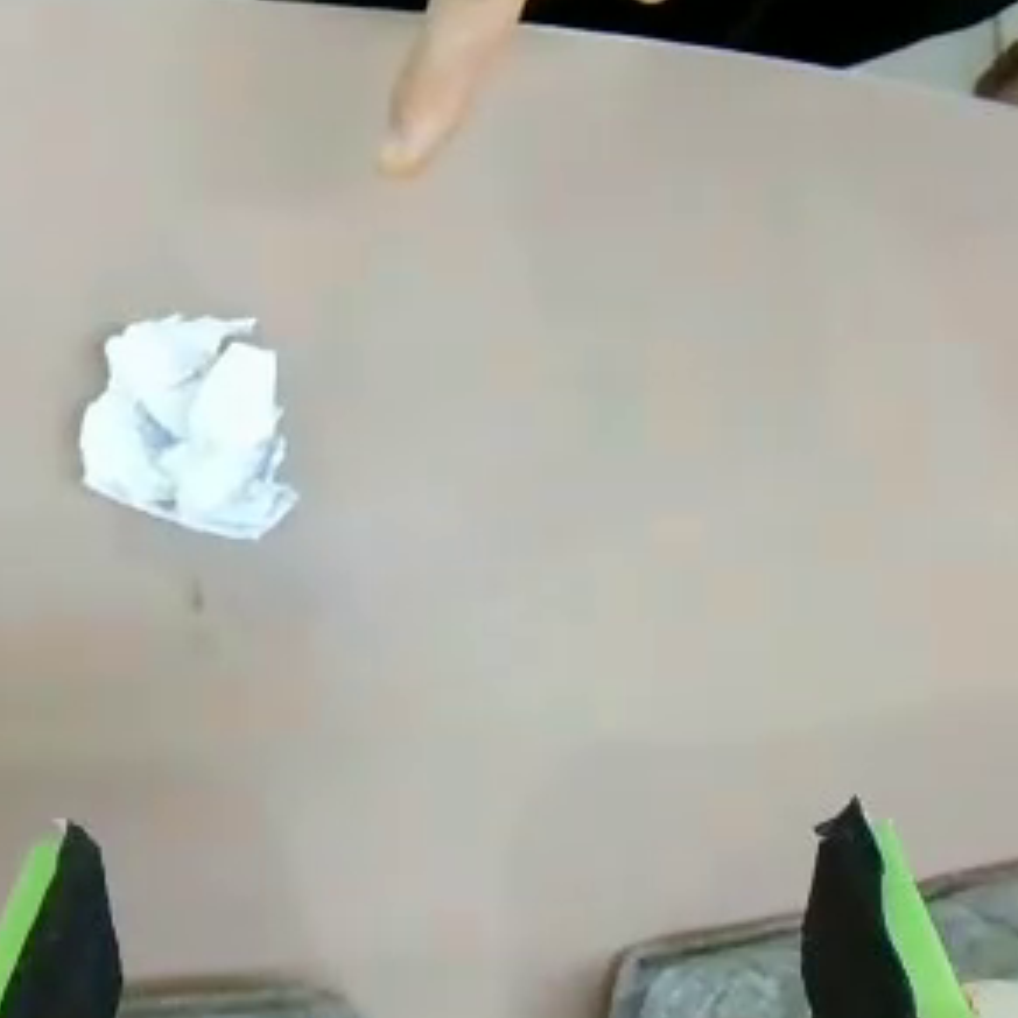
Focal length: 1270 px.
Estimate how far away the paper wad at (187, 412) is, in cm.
33.3
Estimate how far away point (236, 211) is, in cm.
34.9
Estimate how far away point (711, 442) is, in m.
0.387
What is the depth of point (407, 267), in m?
0.361
